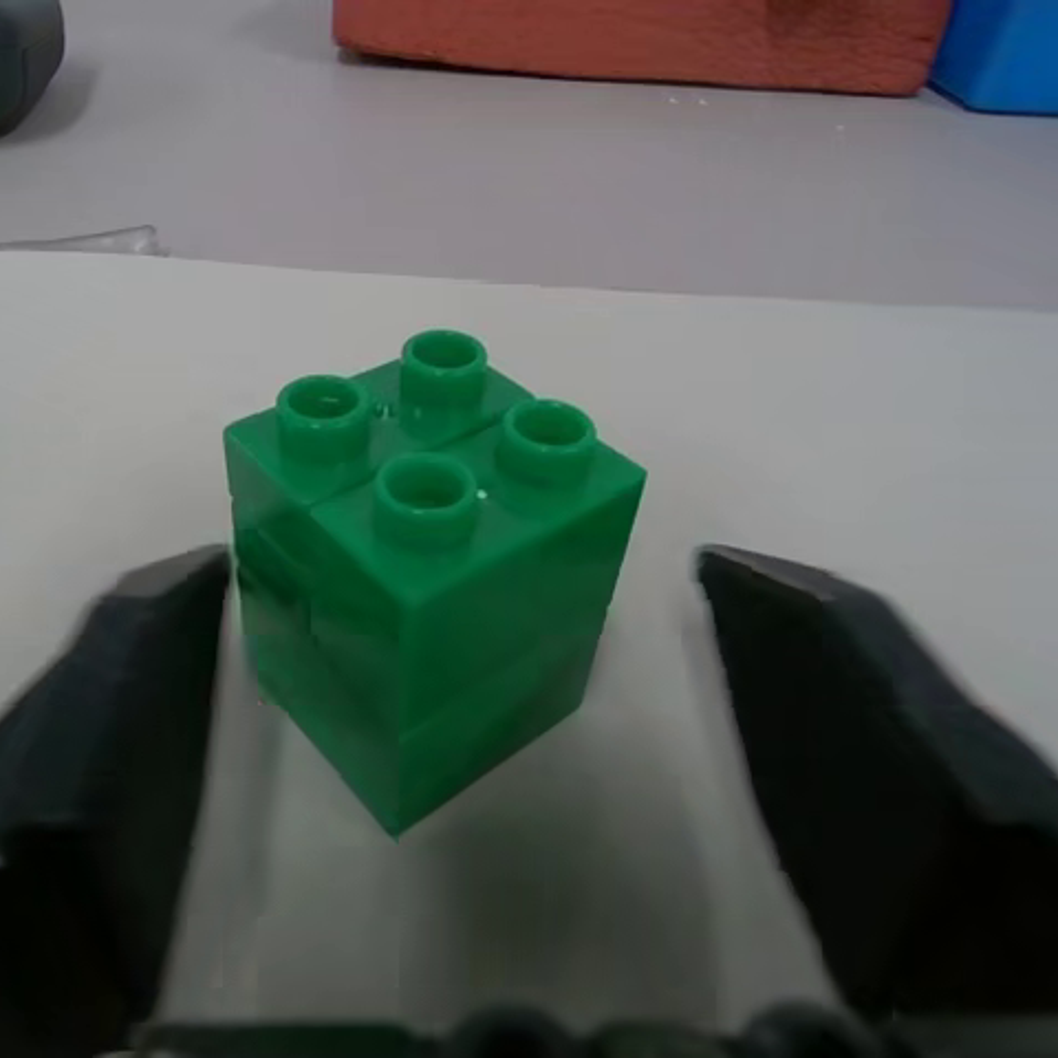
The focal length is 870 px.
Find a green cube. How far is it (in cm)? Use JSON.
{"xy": [435, 516], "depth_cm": 7.6}
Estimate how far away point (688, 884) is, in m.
0.091
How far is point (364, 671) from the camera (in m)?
0.084
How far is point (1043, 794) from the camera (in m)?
0.062
